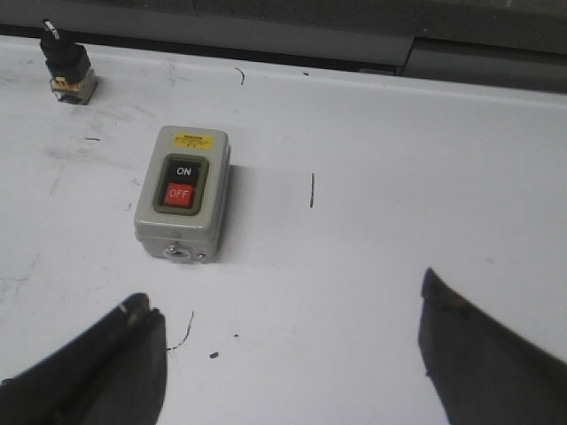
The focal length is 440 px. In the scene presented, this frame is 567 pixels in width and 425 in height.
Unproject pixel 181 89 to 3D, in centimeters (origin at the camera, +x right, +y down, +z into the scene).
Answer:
(-10.2, -11.5, 44.9)

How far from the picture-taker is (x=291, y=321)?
0.322 m

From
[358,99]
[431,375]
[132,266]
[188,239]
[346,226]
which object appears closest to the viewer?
[431,375]

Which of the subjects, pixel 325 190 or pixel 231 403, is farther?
pixel 325 190

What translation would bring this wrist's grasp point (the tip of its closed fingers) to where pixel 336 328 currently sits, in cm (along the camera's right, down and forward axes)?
(3.8, 6.1, 20.5)

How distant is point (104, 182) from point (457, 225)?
30.7cm

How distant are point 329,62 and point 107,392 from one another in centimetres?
45.5

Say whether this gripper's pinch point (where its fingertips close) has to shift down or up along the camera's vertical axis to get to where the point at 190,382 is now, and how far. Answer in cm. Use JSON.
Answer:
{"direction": "down", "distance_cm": 8.9}

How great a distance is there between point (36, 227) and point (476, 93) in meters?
0.446

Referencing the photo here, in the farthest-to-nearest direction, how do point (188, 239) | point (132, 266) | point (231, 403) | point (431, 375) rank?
1. point (132, 266)
2. point (188, 239)
3. point (231, 403)
4. point (431, 375)

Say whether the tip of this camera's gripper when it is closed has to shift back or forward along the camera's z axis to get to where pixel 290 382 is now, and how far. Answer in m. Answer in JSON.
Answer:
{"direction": "forward", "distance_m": 0.183}

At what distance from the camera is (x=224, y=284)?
1.100ft

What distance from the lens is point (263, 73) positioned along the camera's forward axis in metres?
0.472

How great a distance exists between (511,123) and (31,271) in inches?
18.26

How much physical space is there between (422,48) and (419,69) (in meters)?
0.028

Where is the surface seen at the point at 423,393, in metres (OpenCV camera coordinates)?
(0.097, 0.131, 0.301)

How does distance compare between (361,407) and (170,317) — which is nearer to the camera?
(361,407)

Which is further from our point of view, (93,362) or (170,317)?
(170,317)

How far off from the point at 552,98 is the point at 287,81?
289 millimetres

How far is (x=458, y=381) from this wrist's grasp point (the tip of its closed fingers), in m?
0.042

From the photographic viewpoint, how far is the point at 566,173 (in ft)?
1.386

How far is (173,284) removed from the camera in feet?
1.090

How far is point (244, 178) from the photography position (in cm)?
39.3

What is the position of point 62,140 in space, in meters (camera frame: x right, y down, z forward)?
(-0.199, -0.056, 0.402)

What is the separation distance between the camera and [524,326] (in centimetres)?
33.3

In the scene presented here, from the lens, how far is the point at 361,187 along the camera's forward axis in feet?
1.300

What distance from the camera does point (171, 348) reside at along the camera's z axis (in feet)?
1.006
